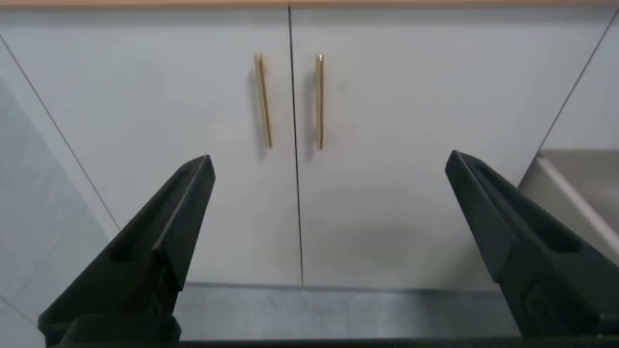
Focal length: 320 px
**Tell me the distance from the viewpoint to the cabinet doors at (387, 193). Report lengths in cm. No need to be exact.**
About 55 cm

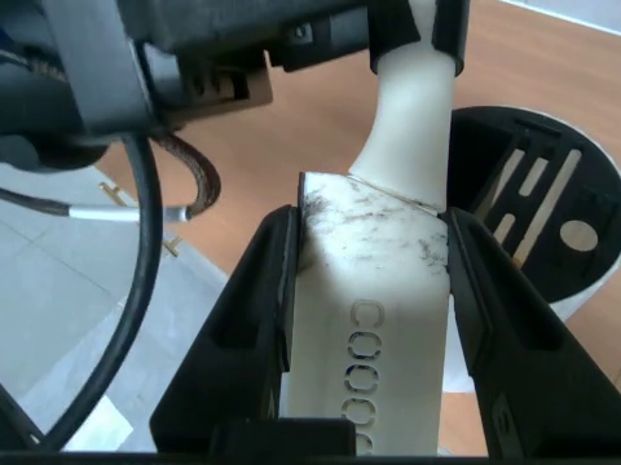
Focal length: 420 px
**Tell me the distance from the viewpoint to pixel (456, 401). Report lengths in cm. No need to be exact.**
About 34 cm

